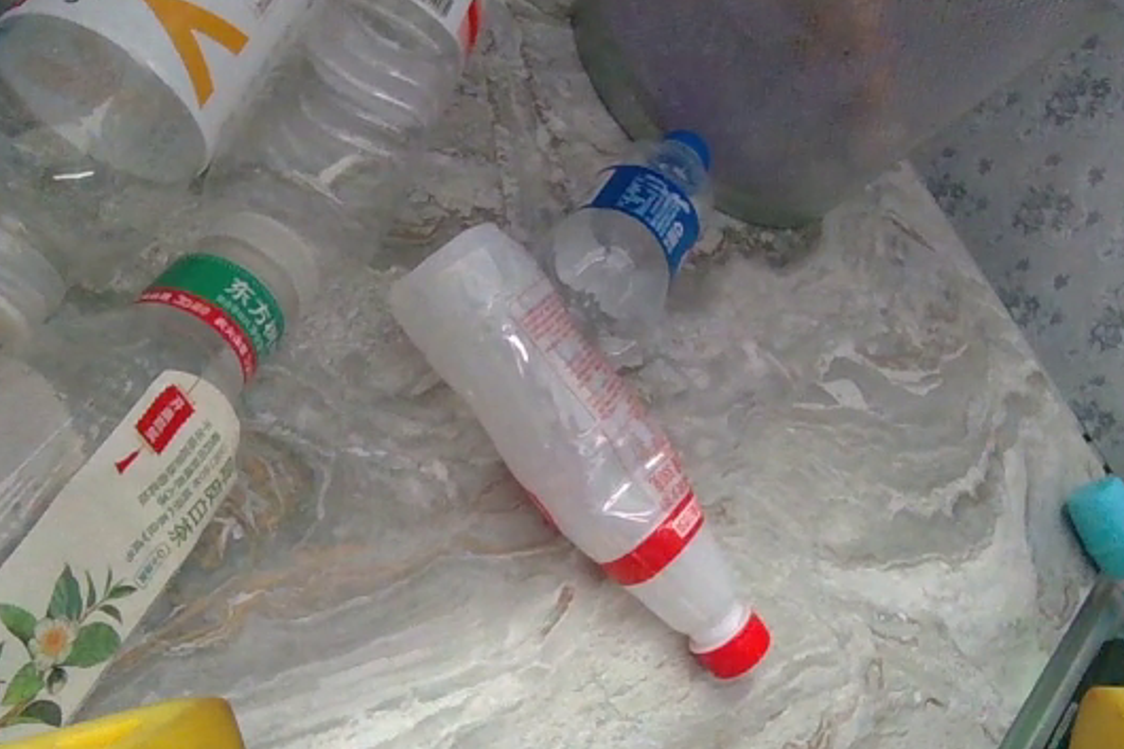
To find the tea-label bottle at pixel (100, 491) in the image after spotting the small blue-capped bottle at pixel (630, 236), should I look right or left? left
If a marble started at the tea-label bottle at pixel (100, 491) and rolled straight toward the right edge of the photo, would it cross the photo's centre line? yes
